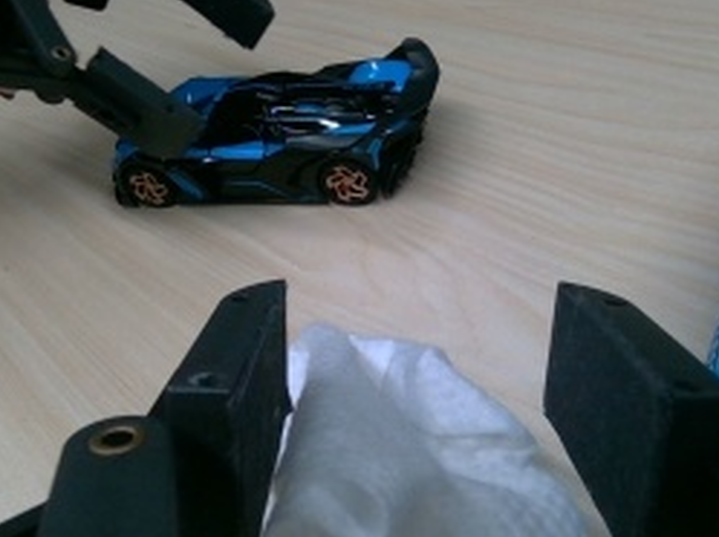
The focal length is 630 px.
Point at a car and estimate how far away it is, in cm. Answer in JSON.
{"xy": [310, 140], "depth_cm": 23.6}
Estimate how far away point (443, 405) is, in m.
0.127
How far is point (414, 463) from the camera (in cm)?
10.6
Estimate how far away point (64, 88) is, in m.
0.205
